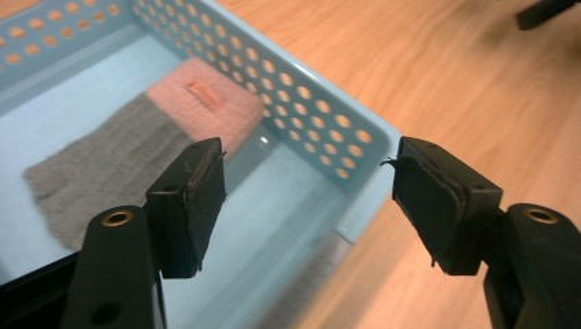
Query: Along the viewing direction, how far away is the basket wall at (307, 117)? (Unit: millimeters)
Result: 198 millimeters
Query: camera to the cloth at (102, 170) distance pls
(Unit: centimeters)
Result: 21.0 centimeters
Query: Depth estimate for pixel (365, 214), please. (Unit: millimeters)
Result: 139 millimeters
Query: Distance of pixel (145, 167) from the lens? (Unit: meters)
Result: 0.206 meters
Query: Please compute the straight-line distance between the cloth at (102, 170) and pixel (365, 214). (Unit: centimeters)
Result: 18.4 centimeters
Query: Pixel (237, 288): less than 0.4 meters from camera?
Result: Yes
